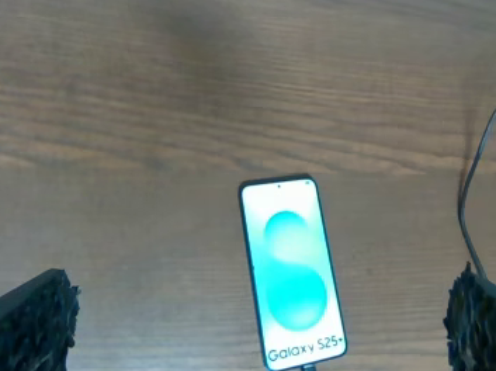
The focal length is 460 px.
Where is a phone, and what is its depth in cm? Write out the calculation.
Position in the image: (288, 256)
Endpoints: (251, 278), (332, 265)
Apparent span = √((332 - 251)² + (278 - 265)²) = 82 px
Real span ≈ 7.5 cm
Depth = focal length · real span / apparent span = 460 · 7.5 / 82 = 42.1 cm
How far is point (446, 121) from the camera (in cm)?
51.3
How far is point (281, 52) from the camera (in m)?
0.475
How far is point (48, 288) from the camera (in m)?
0.085
